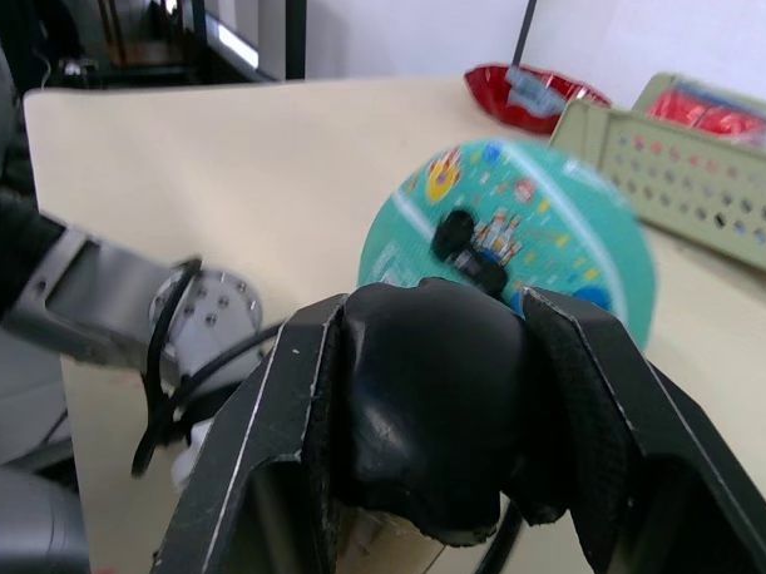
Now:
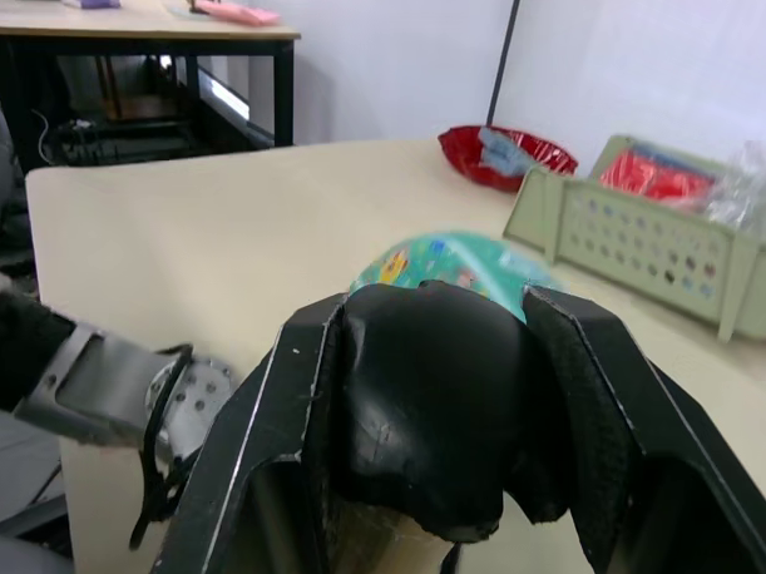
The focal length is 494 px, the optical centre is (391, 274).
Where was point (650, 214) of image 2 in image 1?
[703, 151]
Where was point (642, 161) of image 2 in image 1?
[688, 100]
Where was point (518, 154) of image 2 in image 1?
[550, 94]
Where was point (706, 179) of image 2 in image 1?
[760, 120]
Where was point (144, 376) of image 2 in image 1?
[147, 288]
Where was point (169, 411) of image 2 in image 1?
[176, 326]
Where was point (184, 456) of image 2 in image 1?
[192, 373]
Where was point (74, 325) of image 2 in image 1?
[64, 228]
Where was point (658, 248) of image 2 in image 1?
[710, 189]
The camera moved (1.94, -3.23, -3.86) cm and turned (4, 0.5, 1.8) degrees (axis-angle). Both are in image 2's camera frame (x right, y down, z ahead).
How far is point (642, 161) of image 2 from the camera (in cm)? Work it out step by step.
Match in image 1: (688, 100)
Lens distortion: small
Corrected for the turn = (688, 100) rotated by (-4, -0.5, -1.8) degrees = (671, 130)
Disparity in y = 130 - 161 = -31 px
Pixels from centre = 130 - 274 = -144 px
Depth = (focal length * move down - pixels from centre * move ahead) / disparity = (494 * (-3.23) - (-144) * (-3.86)) / (-31) = (-1595.62 - 555.84) / (-31) = -2151.46 / (-31) = 69.4 cm
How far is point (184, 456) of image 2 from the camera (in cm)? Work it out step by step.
Match in image 1: (192, 373)
Lens distortion: small
Corrected for the turn = (192, 373) rotated by (-4, -0.5, -1.8) degrees = (187, 416)
Disparity in y = 416 - 456 = -40 px
Pixels from centre = 416 - 274 = 142 px
Depth = (focal length * move down - pixels from centre * move ahead) / disparity = (494 * (-3.23) - 142 * (-3.86)) / (-40) = (-1595.62 - (-548.12)) / (-40) = -1047.5 / (-40) = 26.2 cm
